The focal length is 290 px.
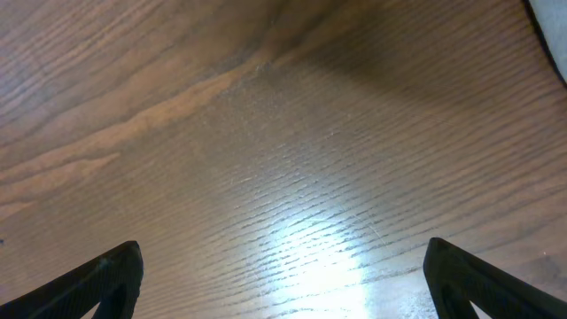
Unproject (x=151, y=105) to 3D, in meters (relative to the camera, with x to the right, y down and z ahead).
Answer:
(-0.097, -0.039, 0.215)

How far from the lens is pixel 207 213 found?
8.65 inches

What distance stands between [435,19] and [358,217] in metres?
0.132

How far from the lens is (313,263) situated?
20.9 cm

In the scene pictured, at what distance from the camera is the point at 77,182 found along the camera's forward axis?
0.239 meters

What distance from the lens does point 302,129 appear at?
195mm

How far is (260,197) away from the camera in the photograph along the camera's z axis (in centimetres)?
20.9

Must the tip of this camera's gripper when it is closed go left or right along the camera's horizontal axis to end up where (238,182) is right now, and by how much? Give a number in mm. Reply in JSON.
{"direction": "left", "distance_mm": 31}

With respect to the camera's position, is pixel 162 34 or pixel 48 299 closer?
pixel 48 299

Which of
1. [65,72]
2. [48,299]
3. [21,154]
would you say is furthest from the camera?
[21,154]

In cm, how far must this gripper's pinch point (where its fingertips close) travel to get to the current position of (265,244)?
12.3

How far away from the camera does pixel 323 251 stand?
0.675ft

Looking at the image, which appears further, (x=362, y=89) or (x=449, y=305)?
(x=362, y=89)

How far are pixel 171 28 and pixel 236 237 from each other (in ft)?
0.522

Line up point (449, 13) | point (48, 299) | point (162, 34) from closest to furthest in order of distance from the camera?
point (48, 299) → point (449, 13) → point (162, 34)

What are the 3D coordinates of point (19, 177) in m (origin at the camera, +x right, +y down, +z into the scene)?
(-0.230, 0.017, 0.250)

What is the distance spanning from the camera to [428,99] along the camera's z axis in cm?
17.7

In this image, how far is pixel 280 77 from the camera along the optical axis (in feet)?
0.633

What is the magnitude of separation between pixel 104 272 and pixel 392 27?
188 mm

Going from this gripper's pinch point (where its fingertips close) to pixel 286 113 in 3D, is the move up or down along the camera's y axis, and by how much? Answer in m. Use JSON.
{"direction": "up", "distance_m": 0.065}

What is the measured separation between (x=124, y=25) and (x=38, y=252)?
0.219 metres

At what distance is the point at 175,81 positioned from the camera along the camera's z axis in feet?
0.683

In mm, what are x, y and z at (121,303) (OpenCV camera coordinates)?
(-48, 43, 85)

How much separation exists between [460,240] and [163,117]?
0.733 ft

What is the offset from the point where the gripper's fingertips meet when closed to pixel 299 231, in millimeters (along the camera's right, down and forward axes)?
(13, 18, 113)

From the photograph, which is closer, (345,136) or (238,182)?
(345,136)
